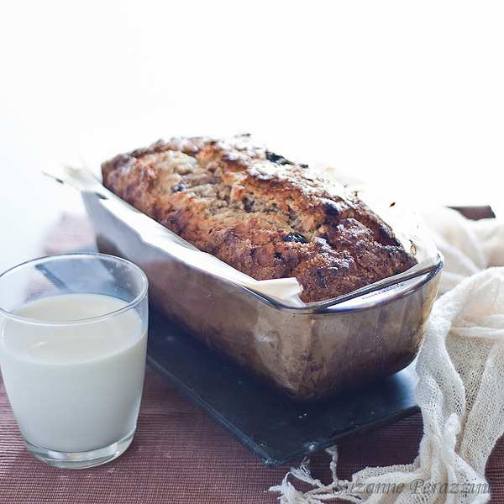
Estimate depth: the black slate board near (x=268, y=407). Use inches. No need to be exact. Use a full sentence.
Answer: Measured from the camera, the black slate board near (x=268, y=407) is 24 inches away.
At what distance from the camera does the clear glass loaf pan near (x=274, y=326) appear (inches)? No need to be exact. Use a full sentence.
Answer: The depth of the clear glass loaf pan near (x=274, y=326) is 23 inches.
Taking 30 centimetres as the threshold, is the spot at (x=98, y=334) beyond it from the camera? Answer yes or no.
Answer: yes
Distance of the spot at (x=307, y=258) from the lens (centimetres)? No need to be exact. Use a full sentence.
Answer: Along the camera's viewing axis, the spot at (x=307, y=258) is 60 centimetres out.
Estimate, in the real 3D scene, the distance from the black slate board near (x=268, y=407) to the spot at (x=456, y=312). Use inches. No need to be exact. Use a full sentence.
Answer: Taking depth into account, the black slate board near (x=268, y=407) and the spot at (x=456, y=312) are 6 inches apart.
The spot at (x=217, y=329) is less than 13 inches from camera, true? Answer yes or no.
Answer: no
